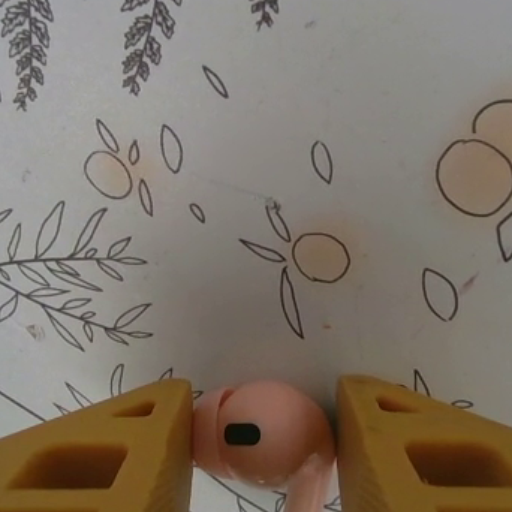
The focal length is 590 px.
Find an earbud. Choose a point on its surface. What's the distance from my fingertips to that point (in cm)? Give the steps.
Where the fingertips would meet: at (265, 406), depth ≈ 9.4 cm
Earbud: at (262, 433), depth ≈ 8.7 cm
Ahead = object depth − fingertip depth = 8.7 − 9.4 = -0.7 cm
Right of the fingertips ≈ 0.0 cm
Down from the fingertips ≈ 0.1 cm
Distance = √(ahead² + right² + down²) = √((-0.7)² + 0.0² + 0.1²) = 0.7 cm
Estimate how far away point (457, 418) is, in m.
0.076
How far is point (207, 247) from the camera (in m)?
0.090
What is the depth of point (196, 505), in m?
0.106
